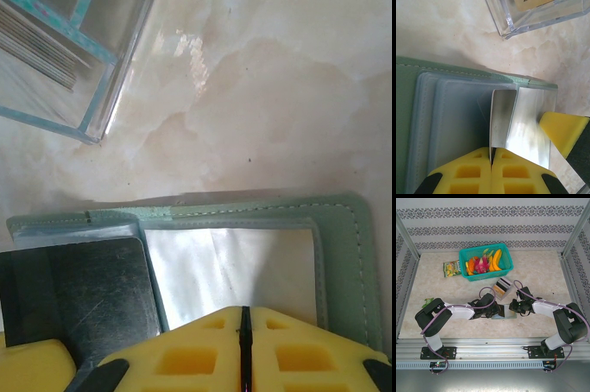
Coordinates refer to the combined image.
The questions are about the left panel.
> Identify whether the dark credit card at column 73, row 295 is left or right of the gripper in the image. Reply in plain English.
Aligning the TCP with the dark credit card at column 73, row 295 requires a shift to the left.
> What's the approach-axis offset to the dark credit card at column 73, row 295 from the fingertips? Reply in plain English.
In the gripper's forward direction, the gap from the tips to the dark credit card at column 73, row 295 measures 2.3 centimetres.
